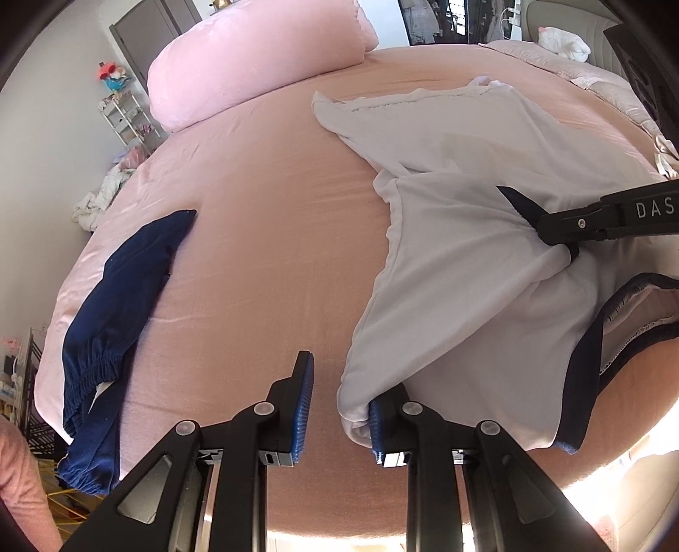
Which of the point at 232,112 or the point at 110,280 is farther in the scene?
the point at 232,112

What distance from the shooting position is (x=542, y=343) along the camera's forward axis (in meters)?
0.09

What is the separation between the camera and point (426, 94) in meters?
0.32

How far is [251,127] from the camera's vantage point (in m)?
0.43

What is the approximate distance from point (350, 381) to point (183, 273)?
0.655 ft

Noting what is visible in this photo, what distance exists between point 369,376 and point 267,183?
0.24 m

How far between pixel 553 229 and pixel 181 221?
0.34 metres

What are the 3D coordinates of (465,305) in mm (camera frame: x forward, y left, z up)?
(108, -58, -7)

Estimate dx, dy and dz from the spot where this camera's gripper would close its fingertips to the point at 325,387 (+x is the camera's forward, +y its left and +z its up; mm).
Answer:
(-3, 5, -15)

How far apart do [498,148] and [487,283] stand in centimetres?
14.4

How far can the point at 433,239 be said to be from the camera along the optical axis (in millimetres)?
132

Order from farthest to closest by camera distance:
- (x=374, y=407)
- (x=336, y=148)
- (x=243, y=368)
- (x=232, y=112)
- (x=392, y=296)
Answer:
(x=232, y=112)
(x=336, y=148)
(x=243, y=368)
(x=392, y=296)
(x=374, y=407)

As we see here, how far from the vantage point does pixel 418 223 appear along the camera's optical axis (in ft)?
0.46

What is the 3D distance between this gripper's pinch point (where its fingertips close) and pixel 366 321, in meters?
0.03

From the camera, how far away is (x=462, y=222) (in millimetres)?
132

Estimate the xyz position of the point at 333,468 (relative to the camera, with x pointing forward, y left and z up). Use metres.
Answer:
(0.104, 0.001, -0.085)

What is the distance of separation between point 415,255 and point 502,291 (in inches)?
1.90

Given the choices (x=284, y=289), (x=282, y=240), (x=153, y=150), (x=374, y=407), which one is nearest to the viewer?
(x=374, y=407)

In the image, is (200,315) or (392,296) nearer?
(392,296)

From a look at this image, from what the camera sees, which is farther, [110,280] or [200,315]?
[110,280]

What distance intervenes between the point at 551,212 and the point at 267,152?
1.102 ft

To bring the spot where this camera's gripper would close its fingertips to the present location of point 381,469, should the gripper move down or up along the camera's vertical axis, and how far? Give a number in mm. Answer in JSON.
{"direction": "down", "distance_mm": 47}

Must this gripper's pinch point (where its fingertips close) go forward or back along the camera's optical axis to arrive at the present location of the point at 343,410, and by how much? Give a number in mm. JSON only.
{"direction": "back", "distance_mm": 36}

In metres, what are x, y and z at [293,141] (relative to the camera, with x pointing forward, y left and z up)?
(0.315, 0.058, 0.206)

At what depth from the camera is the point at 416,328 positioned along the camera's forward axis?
0.11 metres

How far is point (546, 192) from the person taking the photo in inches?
5.11

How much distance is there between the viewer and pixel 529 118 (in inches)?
8.25
